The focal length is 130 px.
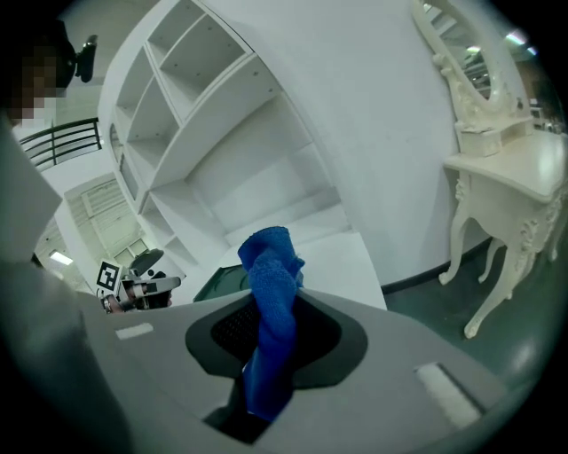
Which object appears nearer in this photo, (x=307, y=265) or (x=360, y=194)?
(x=307, y=265)

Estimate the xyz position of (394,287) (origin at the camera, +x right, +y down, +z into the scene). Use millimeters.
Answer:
(776, 446, 713)

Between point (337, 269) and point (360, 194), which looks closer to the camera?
point (337, 269)

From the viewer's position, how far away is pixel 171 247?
716 mm

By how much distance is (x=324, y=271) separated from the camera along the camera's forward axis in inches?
11.11

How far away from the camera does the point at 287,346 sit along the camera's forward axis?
0.076 metres

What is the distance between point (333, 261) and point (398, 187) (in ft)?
1.569

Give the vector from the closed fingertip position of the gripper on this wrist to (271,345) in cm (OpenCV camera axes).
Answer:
(-0.1, 3.5, -3.0)

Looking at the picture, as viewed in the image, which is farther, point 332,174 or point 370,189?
point 370,189

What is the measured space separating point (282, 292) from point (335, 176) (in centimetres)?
28.3

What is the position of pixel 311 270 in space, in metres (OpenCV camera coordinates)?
(0.071, 0.114, 0.305)

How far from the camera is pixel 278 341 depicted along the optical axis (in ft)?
0.252

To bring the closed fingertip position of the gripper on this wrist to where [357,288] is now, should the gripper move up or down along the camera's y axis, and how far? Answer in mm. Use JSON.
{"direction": "down", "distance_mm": 63}

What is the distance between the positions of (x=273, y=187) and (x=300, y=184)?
12.3 centimetres

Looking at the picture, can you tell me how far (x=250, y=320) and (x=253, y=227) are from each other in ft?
2.081

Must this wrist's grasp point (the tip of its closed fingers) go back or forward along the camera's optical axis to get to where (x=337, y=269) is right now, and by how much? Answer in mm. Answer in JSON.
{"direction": "forward", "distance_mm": 162}

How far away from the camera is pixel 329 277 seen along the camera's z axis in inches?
10.23

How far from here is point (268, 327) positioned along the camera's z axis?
80 mm

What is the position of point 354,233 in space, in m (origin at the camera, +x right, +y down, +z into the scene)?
(0.195, 0.028, 0.335)

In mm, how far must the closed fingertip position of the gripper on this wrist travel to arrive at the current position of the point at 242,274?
230

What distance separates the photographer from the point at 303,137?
473 millimetres

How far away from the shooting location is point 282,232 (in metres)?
0.104

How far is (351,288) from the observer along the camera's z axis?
0.212m

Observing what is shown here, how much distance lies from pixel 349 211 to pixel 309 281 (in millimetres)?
197

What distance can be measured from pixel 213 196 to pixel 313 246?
2.081 feet

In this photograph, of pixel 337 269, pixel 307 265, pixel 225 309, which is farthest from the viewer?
pixel 307 265

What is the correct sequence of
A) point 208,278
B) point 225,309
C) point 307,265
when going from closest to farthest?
point 225,309 < point 307,265 < point 208,278
